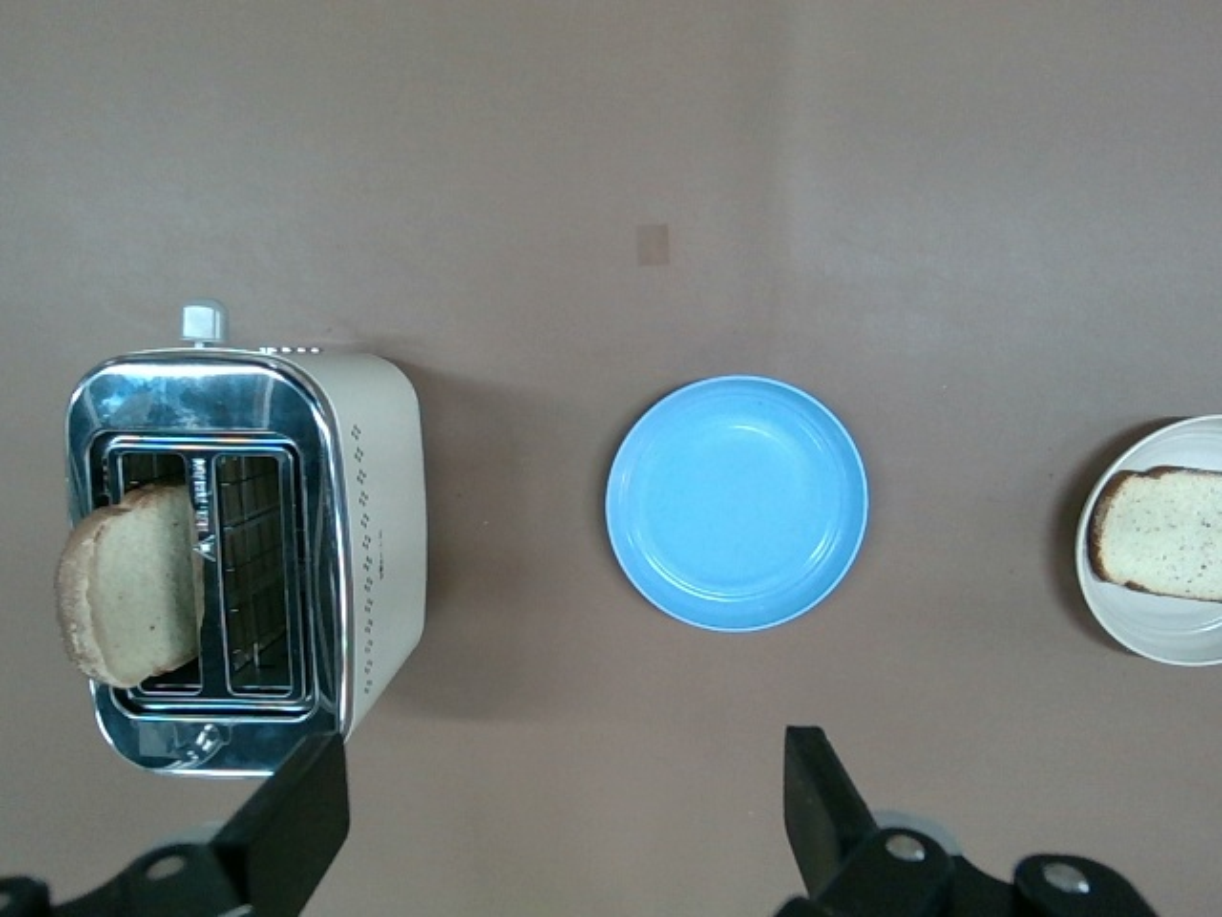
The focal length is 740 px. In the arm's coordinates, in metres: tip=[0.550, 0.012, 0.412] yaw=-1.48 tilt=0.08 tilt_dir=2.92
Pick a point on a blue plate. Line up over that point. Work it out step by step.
Blue plate: at (736, 488)
Going straight down, the gripper lands at: (617, 460)
Offset right in the picture ≈ 0.091 m
Offset up in the picture ≈ -0.025 m
Picture right, in the arm's axes = (cos(yaw), sin(yaw)) = (cos(-1.48), sin(-1.48)) = (0.091, -0.996)
Picture up, in the arm's axes = (-sin(yaw), cos(yaw)) = (0.996, 0.091)
Move = offset right × picture right + offset up × picture up = 0.091 × (0.091, -0.996) + (-0.025) × (0.996, 0.091) = (-0.017, -0.093) m
New position = tip + move = (0.550, 0.012) + (-0.017, -0.093) = (0.533, -0.081) m
Length of the move = √((-0.017)² + (-0.093)²) = 0.095 m
Already lined up (within 0.02 m)? 0.095 ≥ 0.02, so no
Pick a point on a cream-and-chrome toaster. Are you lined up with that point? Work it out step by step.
Cream-and-chrome toaster: at (291, 444)
Going straight down, the gripper lands at: (617, 460)
Offset right in the picture ≈ -0.170 m
Offset up in the picture ≈ 0.038 m
Picture right, in the arm's axes = (cos(yaw), sin(yaw)) = (cos(-1.48), sin(-1.48)) = (0.091, -0.996)
Picture up, in the arm's axes = (-sin(yaw), cos(yaw)) = (0.996, 0.091)
Move = offset right × picture right + offset up × picture up = -0.170 × (0.091, -0.996) + 0.038 × (0.996, 0.091) = (0.022, 0.173) m
New position = tip + move = (0.550, 0.012) + (0.022, 0.173) = (0.572, 0.185) m
Length of the move = √(0.022² + 0.173²) = 0.174 m
Lined up (within 0.02 m)? 0.174 ≥ 0.02, so no
